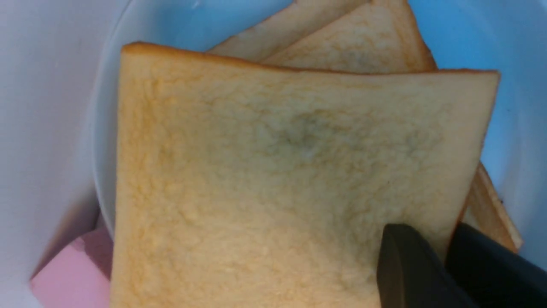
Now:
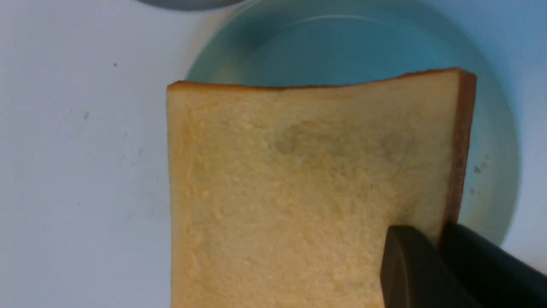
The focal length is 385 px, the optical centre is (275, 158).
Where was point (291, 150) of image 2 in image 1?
moved
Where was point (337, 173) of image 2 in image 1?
moved
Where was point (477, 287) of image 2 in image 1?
on the gripper
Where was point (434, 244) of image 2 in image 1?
on the gripper
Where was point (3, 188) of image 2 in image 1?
out of view
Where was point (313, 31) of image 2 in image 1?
out of view
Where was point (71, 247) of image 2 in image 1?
out of view
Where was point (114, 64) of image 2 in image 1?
out of view
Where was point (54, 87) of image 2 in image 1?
out of view
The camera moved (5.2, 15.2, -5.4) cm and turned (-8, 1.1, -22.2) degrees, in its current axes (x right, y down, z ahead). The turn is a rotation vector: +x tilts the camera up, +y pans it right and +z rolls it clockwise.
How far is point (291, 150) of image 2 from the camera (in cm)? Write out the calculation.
Match in image 1: it moved, so can't triangulate
Estimated depth ≈ 12.9 cm
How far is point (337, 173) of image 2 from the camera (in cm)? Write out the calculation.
Match in image 1: it moved, so can't triangulate
Estimated depth ≈ 12.6 cm
